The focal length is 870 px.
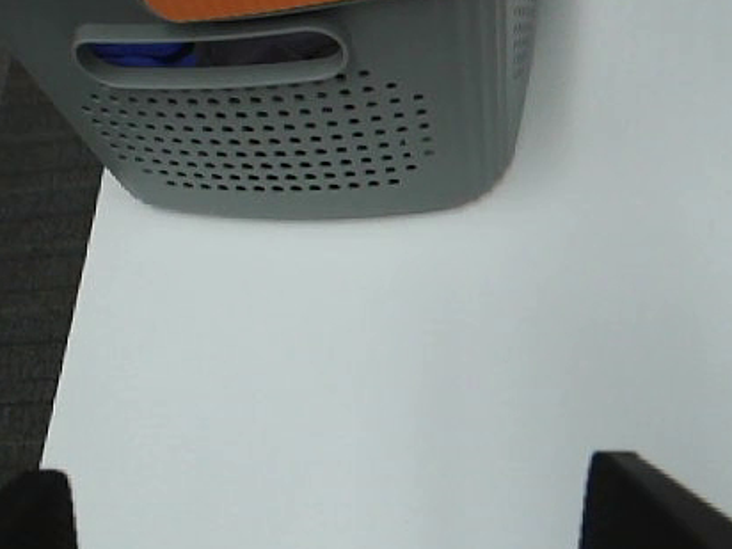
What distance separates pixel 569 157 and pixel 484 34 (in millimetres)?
133

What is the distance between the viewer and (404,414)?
16.60 inches

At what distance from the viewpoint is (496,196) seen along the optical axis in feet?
1.558

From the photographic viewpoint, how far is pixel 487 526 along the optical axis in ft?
1.273

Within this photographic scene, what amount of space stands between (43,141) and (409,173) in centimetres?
128.0

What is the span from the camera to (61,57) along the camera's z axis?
15.20 inches

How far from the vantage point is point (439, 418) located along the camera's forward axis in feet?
1.371

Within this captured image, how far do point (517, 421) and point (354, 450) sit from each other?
0.255 feet

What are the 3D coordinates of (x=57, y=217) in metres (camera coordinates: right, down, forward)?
(-0.518, -0.096, 1.454)

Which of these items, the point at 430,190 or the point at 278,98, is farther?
the point at 430,190

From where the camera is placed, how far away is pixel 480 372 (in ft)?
1.396

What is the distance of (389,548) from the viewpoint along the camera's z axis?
1.283 feet

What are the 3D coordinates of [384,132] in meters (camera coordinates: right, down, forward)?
(0.009, -0.066, 0.410)

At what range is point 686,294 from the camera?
42.7 centimetres

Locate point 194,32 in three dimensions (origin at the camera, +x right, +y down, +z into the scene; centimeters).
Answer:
(-6.7, -9.5, 34.3)

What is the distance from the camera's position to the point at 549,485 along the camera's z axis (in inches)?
15.44

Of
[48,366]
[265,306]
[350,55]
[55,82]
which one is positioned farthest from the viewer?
[48,366]

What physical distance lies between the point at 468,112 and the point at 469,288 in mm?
94

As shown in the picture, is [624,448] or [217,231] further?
[217,231]

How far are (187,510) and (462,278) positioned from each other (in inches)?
7.07

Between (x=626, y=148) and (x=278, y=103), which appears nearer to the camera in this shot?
(x=278, y=103)

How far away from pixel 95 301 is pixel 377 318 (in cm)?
16.4

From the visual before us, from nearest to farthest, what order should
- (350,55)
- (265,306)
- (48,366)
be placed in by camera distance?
(350,55), (265,306), (48,366)
